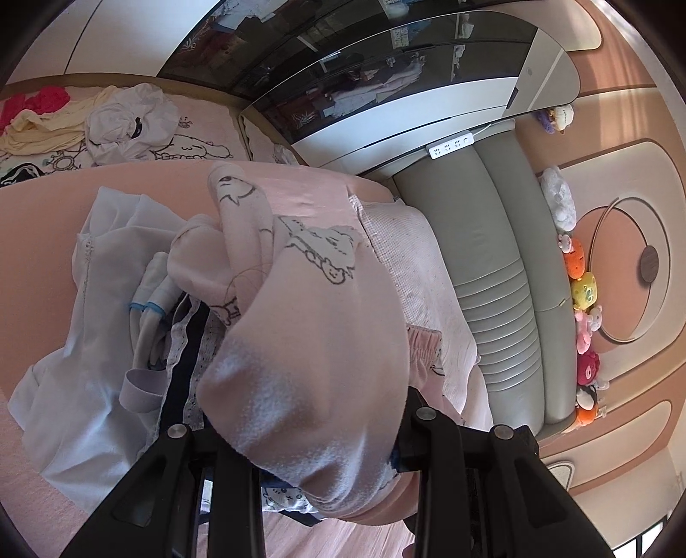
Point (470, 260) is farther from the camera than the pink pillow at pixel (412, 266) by 240 millimeters.
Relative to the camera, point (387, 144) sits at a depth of 1730 millimeters.
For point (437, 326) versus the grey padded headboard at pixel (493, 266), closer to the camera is point (437, 326).
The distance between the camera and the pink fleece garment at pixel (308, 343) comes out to 63 millimeters.
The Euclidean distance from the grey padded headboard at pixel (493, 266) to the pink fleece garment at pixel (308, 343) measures 980 millimeters.
